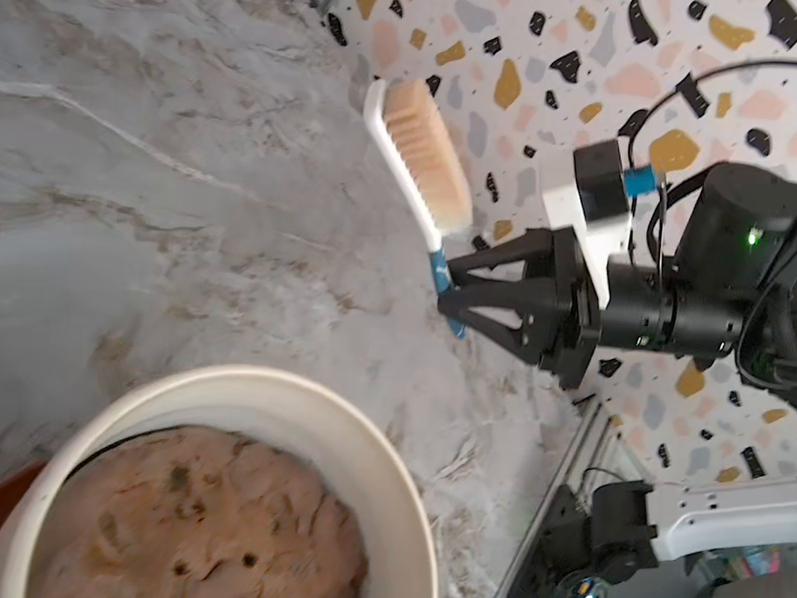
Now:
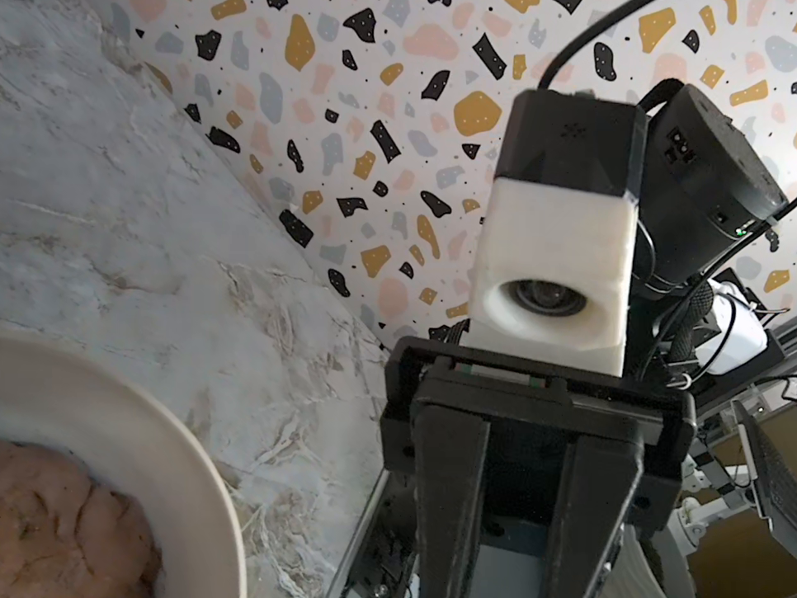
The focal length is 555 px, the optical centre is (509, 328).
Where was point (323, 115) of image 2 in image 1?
[521, 151]
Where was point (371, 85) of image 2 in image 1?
[570, 123]
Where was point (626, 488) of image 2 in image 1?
moved
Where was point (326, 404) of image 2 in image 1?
[499, 426]
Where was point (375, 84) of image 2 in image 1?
[574, 122]
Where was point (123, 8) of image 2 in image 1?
[366, 58]
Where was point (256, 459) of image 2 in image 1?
[437, 473]
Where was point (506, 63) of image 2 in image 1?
[710, 101]
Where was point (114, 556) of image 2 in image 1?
[334, 558]
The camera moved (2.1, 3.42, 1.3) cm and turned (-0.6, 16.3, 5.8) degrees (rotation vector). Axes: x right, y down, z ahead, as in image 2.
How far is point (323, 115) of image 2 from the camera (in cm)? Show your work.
Match in image 1: (521, 151)
Lens distortion: small, but non-square pixels can throw off triangulation
Depth: about 76.2 cm
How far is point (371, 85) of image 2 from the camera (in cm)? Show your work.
Match in image 1: (570, 123)
Lens distortion: small, but non-square pixels can throw off triangulation
Depth: about 74.5 cm
